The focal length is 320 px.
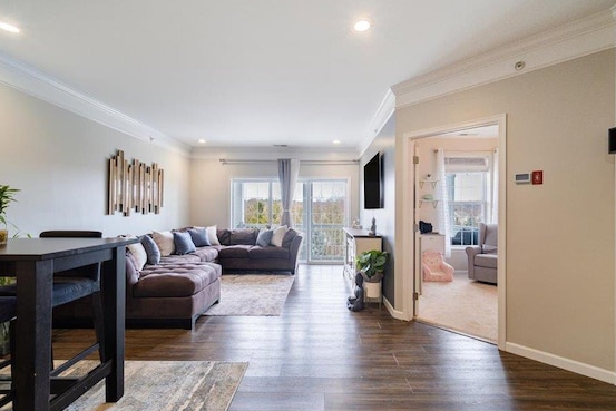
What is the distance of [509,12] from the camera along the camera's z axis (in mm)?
2266

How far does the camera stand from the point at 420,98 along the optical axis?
3.50 meters

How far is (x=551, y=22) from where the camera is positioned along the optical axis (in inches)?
94.1

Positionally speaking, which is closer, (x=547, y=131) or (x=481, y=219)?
(x=547, y=131)

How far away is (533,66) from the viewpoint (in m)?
2.67

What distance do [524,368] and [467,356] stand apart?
1.35 ft

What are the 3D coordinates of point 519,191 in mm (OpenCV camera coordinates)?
(1853, -127, 2762)

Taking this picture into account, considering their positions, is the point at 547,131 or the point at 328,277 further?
the point at 328,277

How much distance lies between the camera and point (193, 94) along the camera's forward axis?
409 centimetres

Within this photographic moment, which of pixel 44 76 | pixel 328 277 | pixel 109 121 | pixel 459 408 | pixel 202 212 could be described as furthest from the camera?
pixel 202 212

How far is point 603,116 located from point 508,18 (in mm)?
1019

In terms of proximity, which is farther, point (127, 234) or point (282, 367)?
point (127, 234)

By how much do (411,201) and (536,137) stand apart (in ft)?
4.35

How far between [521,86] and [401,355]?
8.39 feet

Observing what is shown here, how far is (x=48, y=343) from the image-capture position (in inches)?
61.9

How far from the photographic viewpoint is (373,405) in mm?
2059

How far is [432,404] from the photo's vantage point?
206 cm

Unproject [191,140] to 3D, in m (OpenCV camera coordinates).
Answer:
(-2.46, -1.37, 6.95)

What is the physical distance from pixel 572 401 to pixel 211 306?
3624 mm

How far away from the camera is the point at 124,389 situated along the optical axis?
226 cm

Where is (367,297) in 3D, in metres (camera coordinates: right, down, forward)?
(0.78, 1.22, 4.24)

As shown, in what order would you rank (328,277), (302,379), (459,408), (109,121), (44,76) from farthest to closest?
(328,277) > (109,121) > (44,76) > (302,379) > (459,408)

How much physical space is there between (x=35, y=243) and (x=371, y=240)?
355cm
